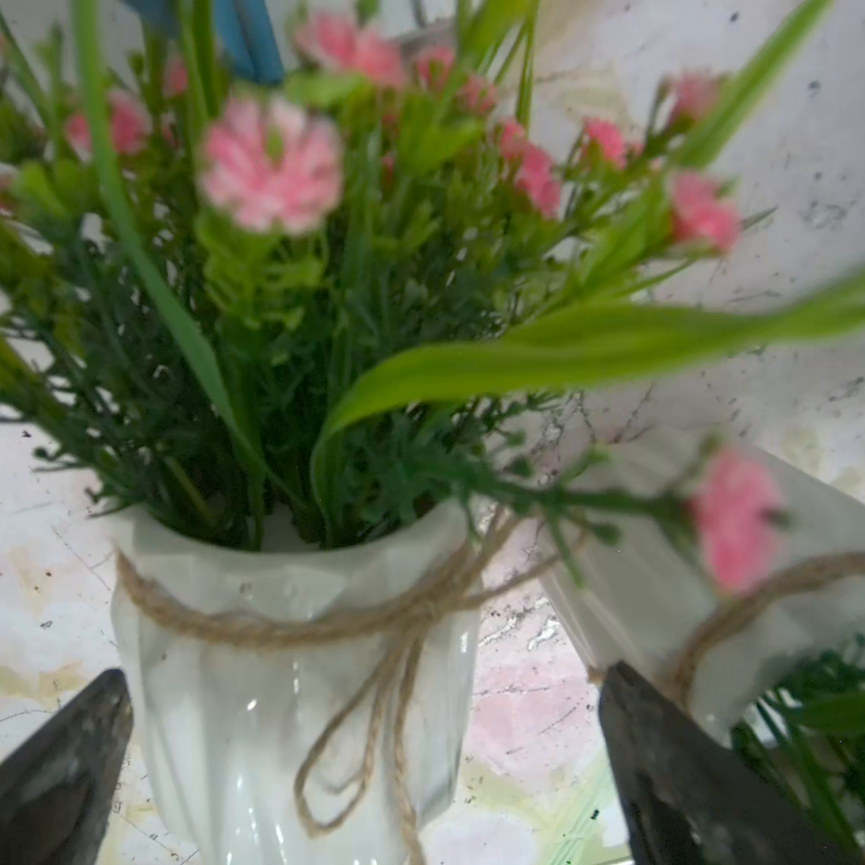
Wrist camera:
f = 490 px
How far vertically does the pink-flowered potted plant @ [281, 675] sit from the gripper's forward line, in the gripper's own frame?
1.3 centimetres up.
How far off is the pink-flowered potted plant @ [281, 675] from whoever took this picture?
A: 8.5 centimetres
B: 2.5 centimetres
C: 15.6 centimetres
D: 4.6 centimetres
A
